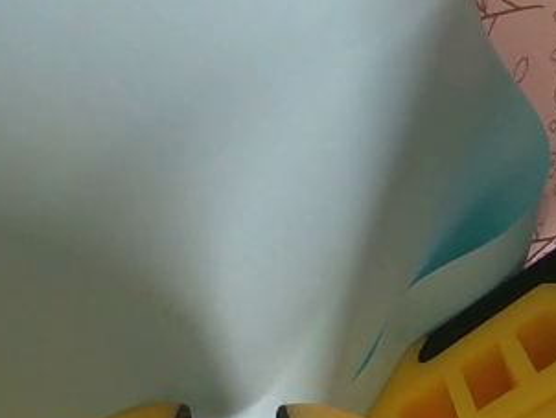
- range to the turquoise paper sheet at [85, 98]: 7.3 cm
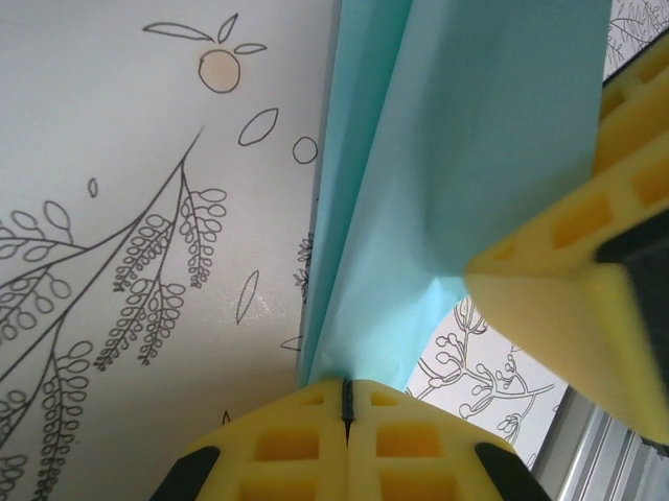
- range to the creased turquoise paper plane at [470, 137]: 8.8 cm
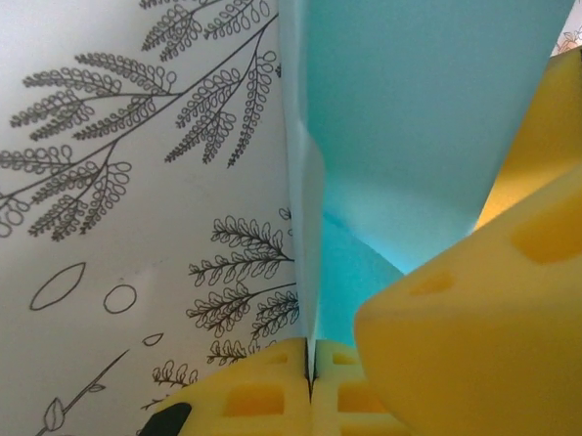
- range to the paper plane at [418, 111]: 10.1 cm
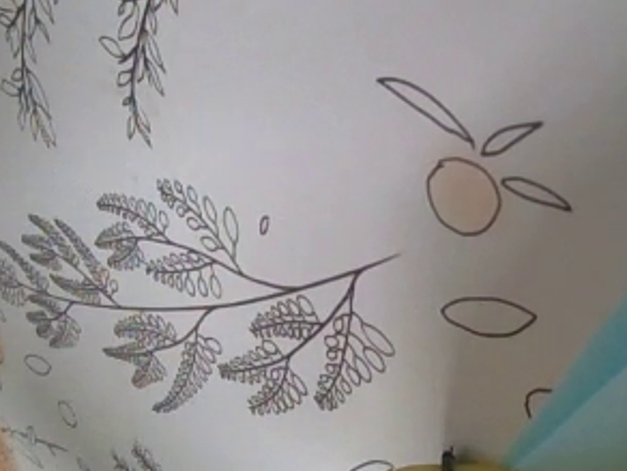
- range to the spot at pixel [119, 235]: 13.1 cm
